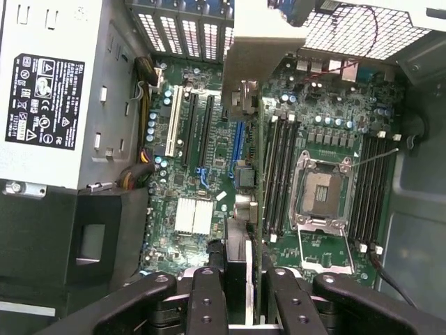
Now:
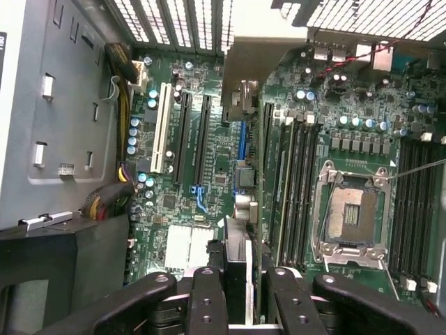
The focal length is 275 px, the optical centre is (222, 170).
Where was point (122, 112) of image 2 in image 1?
[144, 108]
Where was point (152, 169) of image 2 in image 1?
[166, 154]
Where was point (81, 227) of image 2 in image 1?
[121, 192]
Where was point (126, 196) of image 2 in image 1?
[148, 173]
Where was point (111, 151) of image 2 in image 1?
[134, 138]
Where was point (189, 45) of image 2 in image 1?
[197, 55]
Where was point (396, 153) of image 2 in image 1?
[359, 147]
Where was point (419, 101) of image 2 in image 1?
[379, 105]
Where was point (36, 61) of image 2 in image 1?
[98, 78]
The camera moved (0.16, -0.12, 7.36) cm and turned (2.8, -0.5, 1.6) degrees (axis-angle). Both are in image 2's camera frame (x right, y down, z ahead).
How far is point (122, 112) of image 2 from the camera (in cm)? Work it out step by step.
Match in image 1: (144, 108)
Lens distortion: small
Without the rotation = (144, 108) rotated by (-2.8, 0.5, -1.6) degrees = (146, 124)
Disparity in x = 146 - 122 = 24 px
Pixels from centre = 146 - 222 = -76 px
Depth = (focal length * move right - pixels from centre * move ahead) / disparity = (275 * 0.16 - (-76) * 7.36) / 24 = (44 - (-559.36)) / 24 = 603.36 / 24 = 25.1 cm
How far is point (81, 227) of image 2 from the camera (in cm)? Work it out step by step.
Match in image 1: (121, 192)
Lens distortion: small
Without the rotation = (121, 192) rotated by (-2.8, 0.5, -1.6) degrees = (124, 208)
Disparity in x = 124 - 81 = 43 px
Pixels from centre = 124 - 222 = -98 px
Depth = (focal length * move right - pixels from centre * move ahead) / disparity = (275 * 0.16 - (-98) * 7.36) / 43 = (44 - (-721.28)) / 43 = 765.28 / 43 = 17.8 cm
